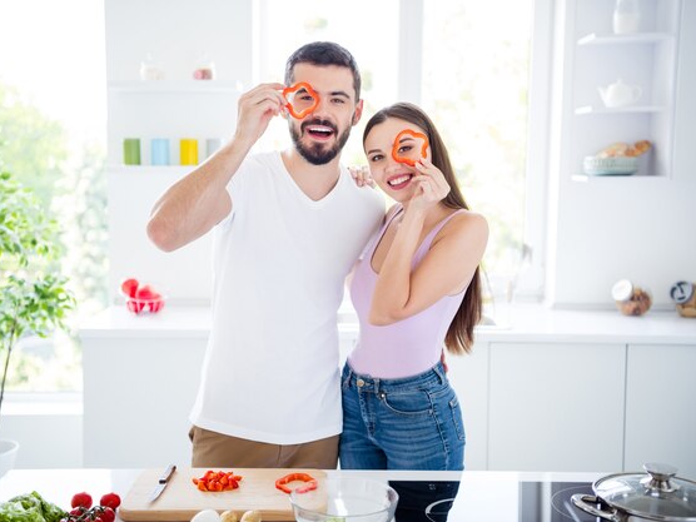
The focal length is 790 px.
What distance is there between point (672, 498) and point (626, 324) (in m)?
2.03

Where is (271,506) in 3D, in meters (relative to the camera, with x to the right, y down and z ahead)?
(-0.13, 0.42, 1.36)

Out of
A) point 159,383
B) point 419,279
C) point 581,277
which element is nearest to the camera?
point 419,279

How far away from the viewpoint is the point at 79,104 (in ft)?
12.0

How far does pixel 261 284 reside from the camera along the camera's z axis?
74.3 inches

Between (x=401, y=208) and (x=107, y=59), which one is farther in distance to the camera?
(x=107, y=59)

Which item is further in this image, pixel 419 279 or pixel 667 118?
pixel 667 118

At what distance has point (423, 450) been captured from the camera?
181 cm

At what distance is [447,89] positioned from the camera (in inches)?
143

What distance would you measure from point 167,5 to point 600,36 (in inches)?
71.1

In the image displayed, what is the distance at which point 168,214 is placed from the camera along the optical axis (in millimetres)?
1762

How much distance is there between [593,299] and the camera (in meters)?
3.55

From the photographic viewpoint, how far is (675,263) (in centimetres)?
352

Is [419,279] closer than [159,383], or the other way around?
[419,279]

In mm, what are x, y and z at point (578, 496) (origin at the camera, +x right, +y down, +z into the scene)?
(396, 403, 1361)

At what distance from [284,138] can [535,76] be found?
1.17 meters

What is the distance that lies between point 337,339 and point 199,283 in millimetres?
1651

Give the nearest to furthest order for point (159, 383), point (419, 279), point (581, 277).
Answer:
point (419, 279), point (159, 383), point (581, 277)

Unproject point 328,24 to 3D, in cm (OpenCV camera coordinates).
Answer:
(-9, -107, 359)

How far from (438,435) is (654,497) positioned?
66cm

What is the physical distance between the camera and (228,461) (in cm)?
189

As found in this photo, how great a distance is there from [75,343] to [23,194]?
90 cm

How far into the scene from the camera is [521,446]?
9.70ft
